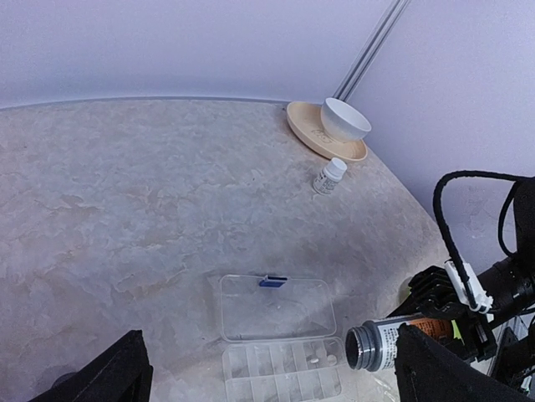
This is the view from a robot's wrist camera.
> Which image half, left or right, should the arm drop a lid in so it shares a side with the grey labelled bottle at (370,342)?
right
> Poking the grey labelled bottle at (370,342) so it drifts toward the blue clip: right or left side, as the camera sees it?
right
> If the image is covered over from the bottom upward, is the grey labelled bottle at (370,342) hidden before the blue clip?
yes
